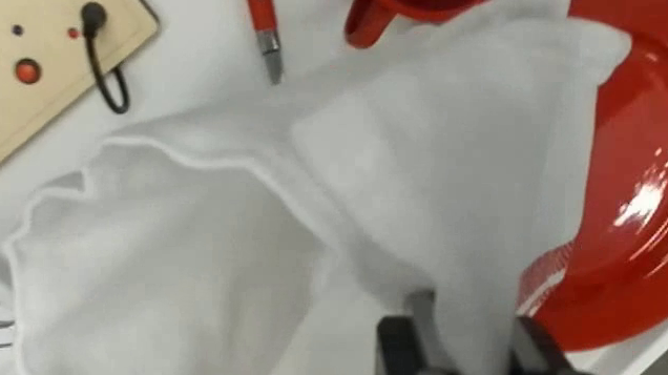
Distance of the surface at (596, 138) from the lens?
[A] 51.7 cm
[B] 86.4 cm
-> [A] 51.7 cm
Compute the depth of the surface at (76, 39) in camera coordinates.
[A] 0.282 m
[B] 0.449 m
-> [B] 0.449 m
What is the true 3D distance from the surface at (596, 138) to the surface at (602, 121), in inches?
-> 0.4 in
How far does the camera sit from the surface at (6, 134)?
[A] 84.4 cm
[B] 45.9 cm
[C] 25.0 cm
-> [B] 45.9 cm
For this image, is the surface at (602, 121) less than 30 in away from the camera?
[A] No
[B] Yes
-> [B] Yes
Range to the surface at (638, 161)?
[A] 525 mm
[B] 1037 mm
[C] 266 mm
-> [A] 525 mm
